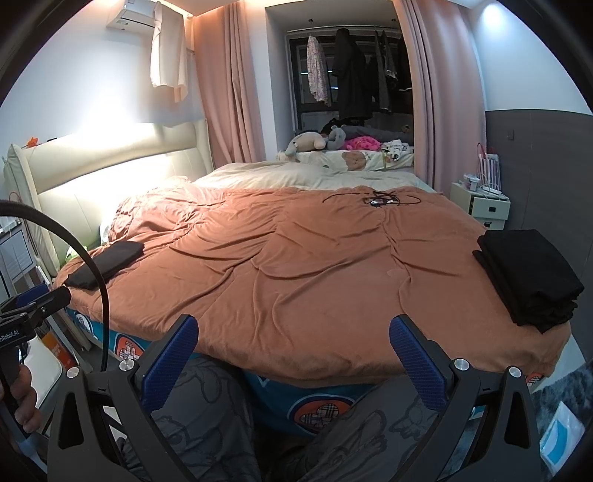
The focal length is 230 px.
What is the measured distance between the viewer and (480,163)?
1.19 metres

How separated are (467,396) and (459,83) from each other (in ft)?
6.11

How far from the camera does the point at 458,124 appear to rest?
45.60 inches

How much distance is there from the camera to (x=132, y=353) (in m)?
0.38

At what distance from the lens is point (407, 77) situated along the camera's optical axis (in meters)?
1.42

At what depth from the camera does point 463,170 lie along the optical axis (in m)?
1.28

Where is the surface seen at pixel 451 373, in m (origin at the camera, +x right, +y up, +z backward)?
(0.054, -0.044, -0.062)

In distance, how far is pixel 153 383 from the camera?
0.07m

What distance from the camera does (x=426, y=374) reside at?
0.237 ft

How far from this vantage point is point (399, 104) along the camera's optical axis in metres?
1.58

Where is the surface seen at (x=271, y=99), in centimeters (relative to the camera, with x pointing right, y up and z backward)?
(-19.5, 113.4, -151.6)

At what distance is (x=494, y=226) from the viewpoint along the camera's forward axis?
111.9 centimetres

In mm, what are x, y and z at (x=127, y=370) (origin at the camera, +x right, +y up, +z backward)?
(-64, -45, -63)
